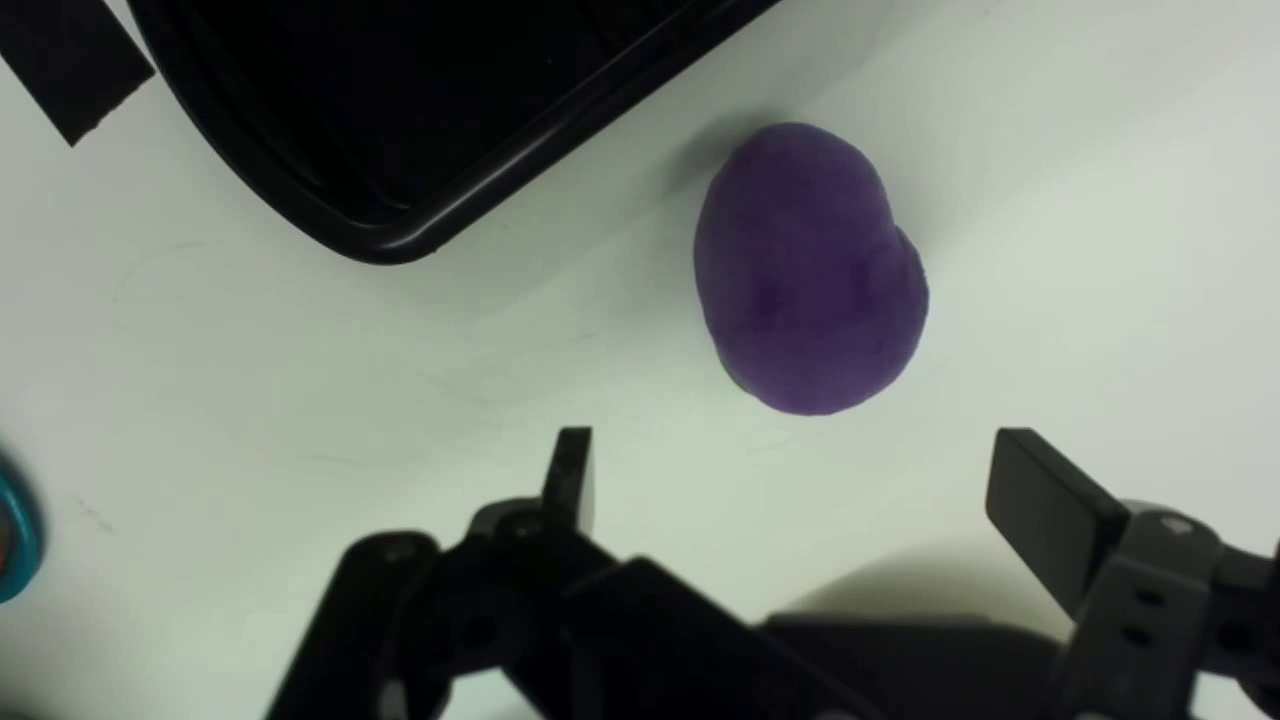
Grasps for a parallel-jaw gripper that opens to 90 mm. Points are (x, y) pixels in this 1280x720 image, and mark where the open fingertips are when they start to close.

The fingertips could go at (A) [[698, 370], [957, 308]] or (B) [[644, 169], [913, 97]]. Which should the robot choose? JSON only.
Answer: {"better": "A", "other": "slips"}

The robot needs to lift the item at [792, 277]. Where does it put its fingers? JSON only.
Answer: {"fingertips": [[670, 312], [944, 217]]}

